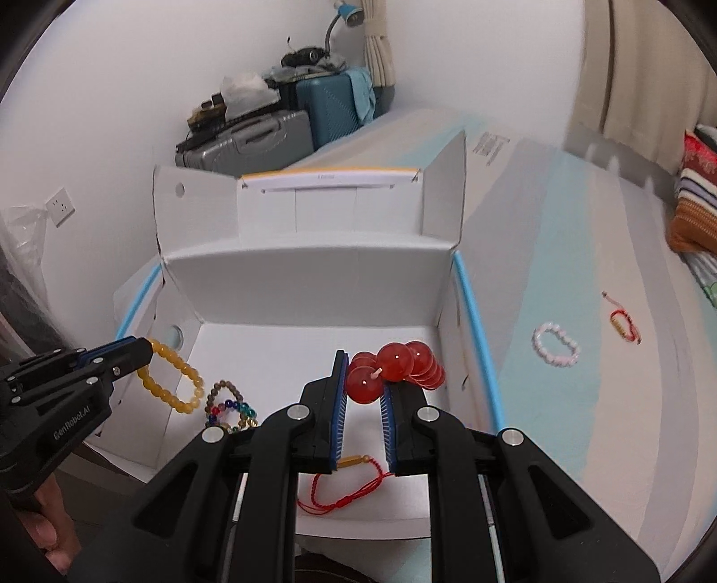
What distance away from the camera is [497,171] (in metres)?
0.685

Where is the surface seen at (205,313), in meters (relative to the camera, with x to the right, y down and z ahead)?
(-0.220, 0.028, 0.331)

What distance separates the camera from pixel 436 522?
4.0 centimetres

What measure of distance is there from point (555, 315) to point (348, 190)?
0.389m

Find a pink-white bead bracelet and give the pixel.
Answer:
(555, 345)

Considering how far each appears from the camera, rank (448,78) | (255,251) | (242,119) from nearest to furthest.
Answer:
(255,251) → (242,119) → (448,78)

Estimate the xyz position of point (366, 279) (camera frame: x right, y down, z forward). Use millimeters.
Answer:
(0, -13, 280)

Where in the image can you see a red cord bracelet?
(346, 485)

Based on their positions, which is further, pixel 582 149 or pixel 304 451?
pixel 582 149

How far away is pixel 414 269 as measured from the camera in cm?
26.8

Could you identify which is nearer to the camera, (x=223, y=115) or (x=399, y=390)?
(x=399, y=390)

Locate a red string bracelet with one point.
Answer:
(623, 324)

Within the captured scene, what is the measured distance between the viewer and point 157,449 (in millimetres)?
214

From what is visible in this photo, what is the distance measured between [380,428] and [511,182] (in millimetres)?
697

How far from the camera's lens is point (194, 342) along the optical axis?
1.060 feet

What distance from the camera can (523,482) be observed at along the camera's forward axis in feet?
0.144

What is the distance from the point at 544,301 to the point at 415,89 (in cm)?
113.8

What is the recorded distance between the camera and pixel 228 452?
0.058 m

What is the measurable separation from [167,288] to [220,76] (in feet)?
3.006

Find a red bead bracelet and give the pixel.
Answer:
(394,365)

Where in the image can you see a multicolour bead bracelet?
(230, 407)

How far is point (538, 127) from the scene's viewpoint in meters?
0.817

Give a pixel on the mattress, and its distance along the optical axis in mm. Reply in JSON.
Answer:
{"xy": [582, 251], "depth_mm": 437}
